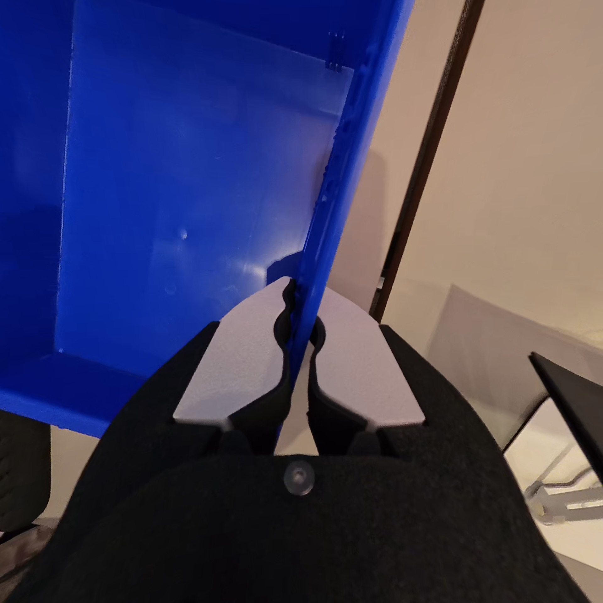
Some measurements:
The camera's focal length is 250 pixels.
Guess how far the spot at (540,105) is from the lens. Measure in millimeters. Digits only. 182
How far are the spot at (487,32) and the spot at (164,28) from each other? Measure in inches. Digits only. 8.4
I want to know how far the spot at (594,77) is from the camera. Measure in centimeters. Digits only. 17.7
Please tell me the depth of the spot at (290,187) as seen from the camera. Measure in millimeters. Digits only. 174
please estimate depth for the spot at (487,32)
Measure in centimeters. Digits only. 17.5
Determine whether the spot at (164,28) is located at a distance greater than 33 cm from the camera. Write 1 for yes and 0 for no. 0
